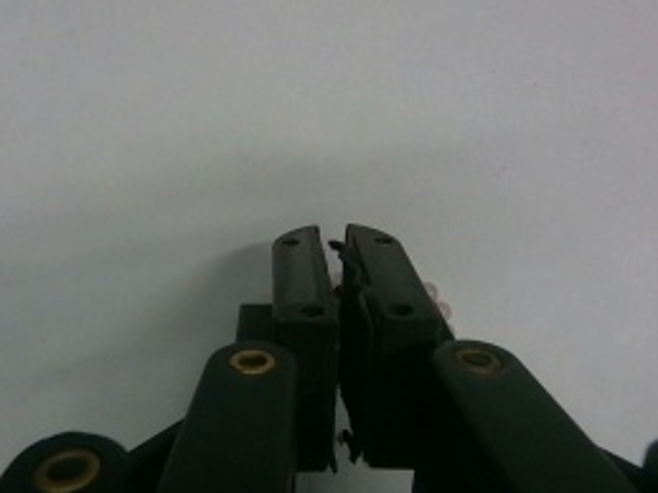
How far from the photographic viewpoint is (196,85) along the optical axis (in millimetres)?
129

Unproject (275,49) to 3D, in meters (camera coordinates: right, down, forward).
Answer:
(-0.014, -0.049, 0.136)

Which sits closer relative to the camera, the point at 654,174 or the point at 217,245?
the point at 217,245

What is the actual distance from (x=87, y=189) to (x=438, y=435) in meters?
0.087

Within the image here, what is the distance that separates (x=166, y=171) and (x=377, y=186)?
47 mm

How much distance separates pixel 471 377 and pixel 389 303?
0.049 feet

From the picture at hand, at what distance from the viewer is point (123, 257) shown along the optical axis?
4.28 inches

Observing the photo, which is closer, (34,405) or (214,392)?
(214,392)

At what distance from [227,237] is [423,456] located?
5.9 cm

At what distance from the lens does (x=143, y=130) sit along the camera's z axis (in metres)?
0.122

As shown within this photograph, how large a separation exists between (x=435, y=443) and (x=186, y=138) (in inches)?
3.33

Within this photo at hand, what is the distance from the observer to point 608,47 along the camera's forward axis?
0.493 ft

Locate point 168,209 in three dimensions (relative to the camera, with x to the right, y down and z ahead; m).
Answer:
(-0.034, -0.008, 0.114)

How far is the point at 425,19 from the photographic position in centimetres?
14.6

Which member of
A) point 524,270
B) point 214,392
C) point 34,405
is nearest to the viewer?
point 214,392

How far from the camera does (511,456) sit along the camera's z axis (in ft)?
0.185

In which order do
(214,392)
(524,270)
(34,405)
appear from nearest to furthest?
1. (214,392)
2. (34,405)
3. (524,270)

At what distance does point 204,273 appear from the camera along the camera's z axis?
0.360ft

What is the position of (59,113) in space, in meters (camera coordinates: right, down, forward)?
(-0.062, -0.031, 0.121)

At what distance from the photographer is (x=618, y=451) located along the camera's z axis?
0.100 metres

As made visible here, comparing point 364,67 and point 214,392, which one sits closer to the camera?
point 214,392

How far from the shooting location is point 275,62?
134mm
